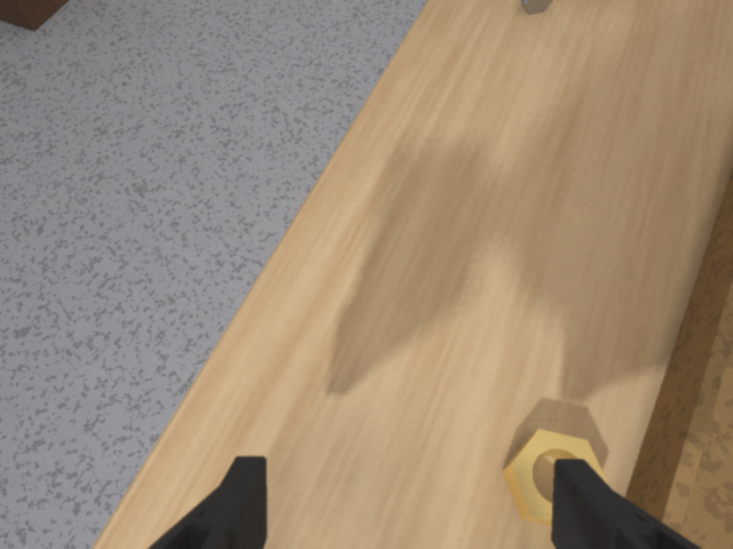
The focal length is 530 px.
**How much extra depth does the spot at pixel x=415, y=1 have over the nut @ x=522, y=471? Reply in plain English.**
The range offset of the spot at pixel x=415, y=1 beyond the nut @ x=522, y=471 is 1137 millimeters.

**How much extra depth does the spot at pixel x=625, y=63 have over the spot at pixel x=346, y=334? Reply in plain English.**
The range offset of the spot at pixel x=625, y=63 beyond the spot at pixel x=346, y=334 is 64 millimeters.

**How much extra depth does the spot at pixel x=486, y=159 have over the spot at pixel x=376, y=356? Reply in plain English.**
The range offset of the spot at pixel x=486, y=159 beyond the spot at pixel x=376, y=356 is 42 millimeters.

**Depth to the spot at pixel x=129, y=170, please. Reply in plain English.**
The camera is separated from the spot at pixel x=129, y=170 by 1069 millimeters.

